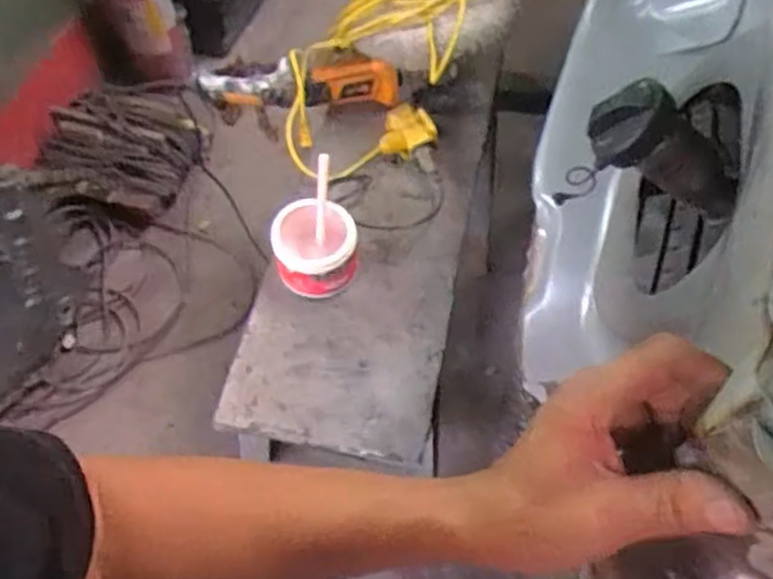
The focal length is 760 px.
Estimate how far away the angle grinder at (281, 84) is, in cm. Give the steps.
Edges: (195, 82), (400, 82)
True span: about 29.8 cm
Span in the image = 400 - 195 = 205 px
Depth = focal length * true span / span in the image = 760 * 29.8 / 205 = 110.5 cm
